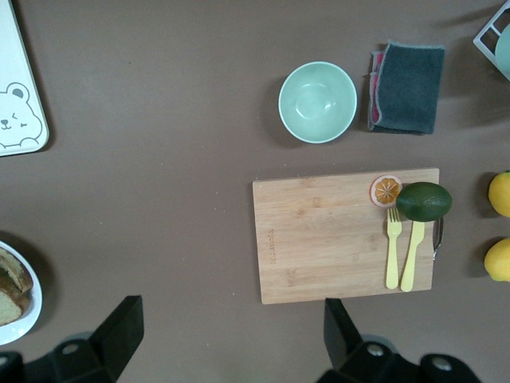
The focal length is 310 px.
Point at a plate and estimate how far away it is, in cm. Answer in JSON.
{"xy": [14, 330], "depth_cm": 56.8}
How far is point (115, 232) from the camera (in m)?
0.56
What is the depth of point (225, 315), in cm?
60.5
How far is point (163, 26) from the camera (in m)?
0.49
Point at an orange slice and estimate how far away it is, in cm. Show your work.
Pixel: (385, 189)
Endpoints: (378, 205), (392, 175)
Span in the image = sqrt((392 - 378)^2 + (205 - 175)^2) = 33 px
Real span: about 5.7 cm
Distance from the camera = focal length * real span / span in the image = 310 * 5.7 / 33 = 53.5 cm
